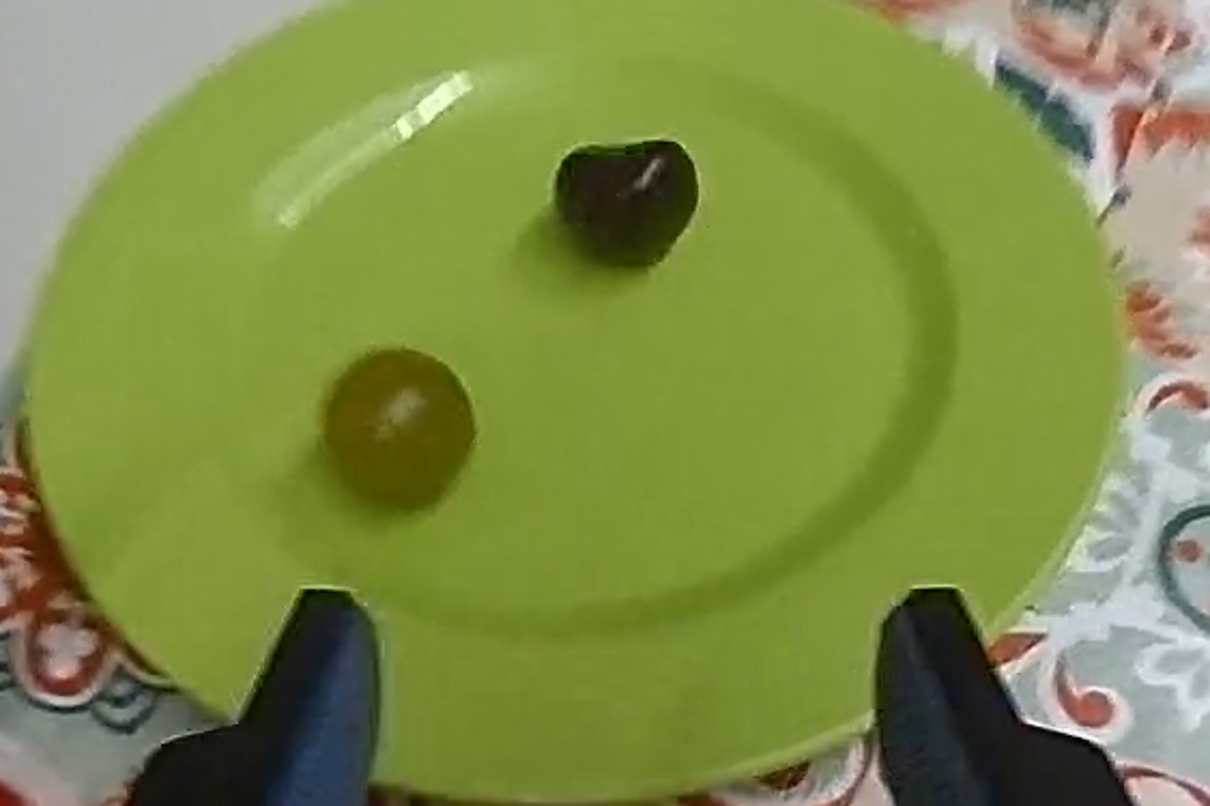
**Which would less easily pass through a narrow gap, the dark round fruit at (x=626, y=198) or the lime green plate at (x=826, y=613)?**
the lime green plate

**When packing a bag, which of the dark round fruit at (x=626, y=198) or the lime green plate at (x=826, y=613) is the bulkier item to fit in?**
the lime green plate

